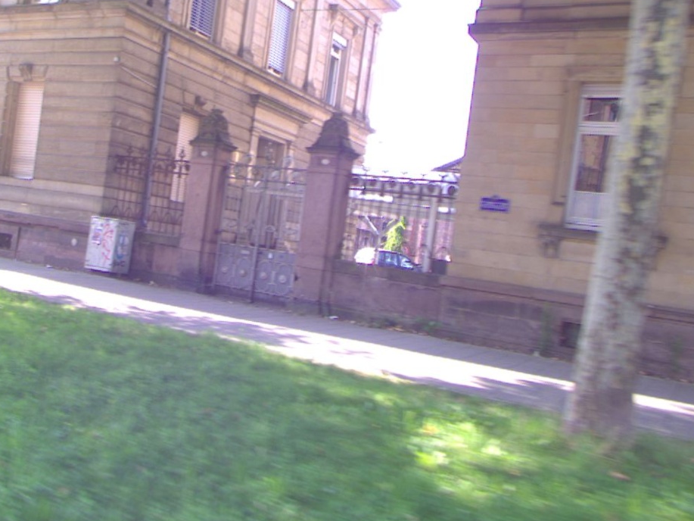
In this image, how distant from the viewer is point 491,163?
462 inches

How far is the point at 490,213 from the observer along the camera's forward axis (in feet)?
38.5

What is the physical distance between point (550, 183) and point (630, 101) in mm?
5661

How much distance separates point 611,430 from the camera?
5.73m

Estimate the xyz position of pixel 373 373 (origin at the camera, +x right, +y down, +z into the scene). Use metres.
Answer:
(0.25, 1.10, 7.64)

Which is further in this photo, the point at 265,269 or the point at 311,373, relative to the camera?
the point at 265,269

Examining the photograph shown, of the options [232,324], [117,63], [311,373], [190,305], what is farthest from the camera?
[117,63]

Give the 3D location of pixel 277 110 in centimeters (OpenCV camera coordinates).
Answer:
(-194, -398, 2039)

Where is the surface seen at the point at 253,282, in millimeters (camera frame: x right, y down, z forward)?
(-1735, 386, 13644)

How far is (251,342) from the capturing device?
26.6ft

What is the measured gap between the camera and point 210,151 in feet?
45.7

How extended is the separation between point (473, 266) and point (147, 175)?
25.4 feet

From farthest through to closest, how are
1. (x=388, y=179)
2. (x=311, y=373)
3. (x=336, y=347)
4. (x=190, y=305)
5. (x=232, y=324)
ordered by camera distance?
(x=388, y=179), (x=190, y=305), (x=232, y=324), (x=336, y=347), (x=311, y=373)

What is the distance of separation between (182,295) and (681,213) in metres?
7.72

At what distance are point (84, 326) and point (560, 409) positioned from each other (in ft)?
15.6

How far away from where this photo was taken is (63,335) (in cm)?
721

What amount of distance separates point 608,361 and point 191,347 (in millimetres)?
3952

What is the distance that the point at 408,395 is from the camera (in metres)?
6.65

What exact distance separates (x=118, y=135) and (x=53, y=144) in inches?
65.2

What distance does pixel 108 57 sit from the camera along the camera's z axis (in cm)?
1502

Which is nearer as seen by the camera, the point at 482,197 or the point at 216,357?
the point at 216,357

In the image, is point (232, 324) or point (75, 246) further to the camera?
point (75, 246)

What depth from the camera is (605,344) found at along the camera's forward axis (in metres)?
5.79
